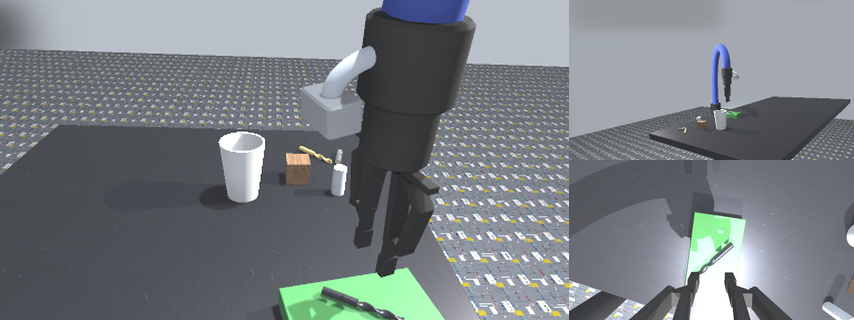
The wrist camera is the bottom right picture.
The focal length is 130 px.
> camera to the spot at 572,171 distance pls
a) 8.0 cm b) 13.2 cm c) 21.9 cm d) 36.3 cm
c)
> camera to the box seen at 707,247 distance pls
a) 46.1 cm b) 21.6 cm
b)
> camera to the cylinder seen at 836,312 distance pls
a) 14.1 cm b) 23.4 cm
b)
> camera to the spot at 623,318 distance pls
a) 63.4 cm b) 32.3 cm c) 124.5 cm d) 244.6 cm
c)
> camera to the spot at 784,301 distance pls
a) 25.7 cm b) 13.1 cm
a)
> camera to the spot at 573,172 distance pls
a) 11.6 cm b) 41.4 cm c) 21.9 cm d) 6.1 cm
c)
